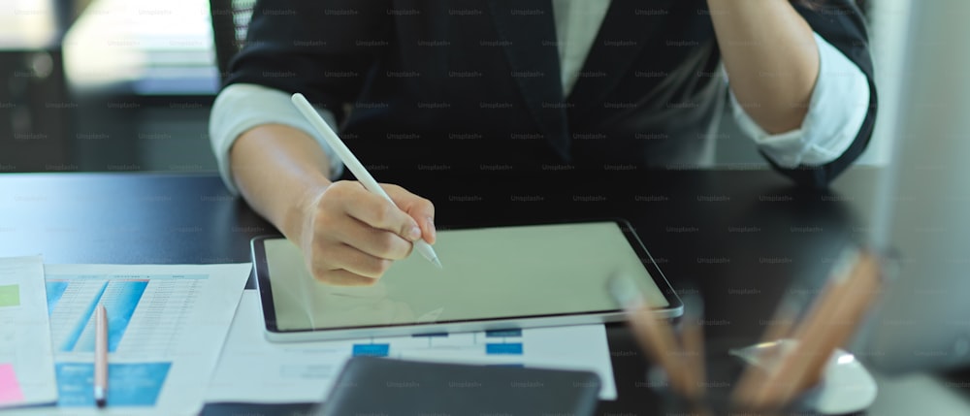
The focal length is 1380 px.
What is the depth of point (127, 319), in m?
0.966
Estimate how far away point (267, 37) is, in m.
1.316
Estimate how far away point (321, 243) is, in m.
1.030
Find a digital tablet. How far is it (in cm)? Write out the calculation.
Location: (465, 285)
Edges: (261, 303), (657, 268)
Apparent size = sqrt((657 - 261)**2 + (303 - 268)**2) = 398 px
Physical size ~ 29.2 cm
Depth = focal length * physical size / apparent size = 1380 * 29.2 / 398 = 101.2 cm
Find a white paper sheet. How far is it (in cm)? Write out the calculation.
Location: (325, 360)
Edges: (217, 366), (607, 348)
Apparent size = sqrt((607 - 217)**2 + (366 - 348)**2) = 390 px
Physical size ~ 26.1 cm
Depth = focal length * physical size / apparent size = 1380 * 26.1 / 390 = 92.4 cm
